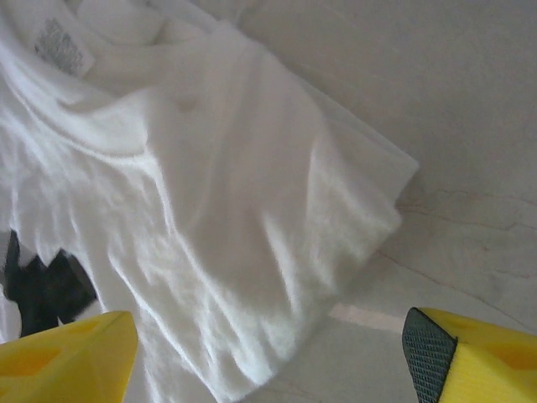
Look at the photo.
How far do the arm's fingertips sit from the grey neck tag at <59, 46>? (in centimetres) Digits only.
14.8
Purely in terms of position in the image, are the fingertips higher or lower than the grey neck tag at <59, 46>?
lower
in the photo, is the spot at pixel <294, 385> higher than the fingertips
no
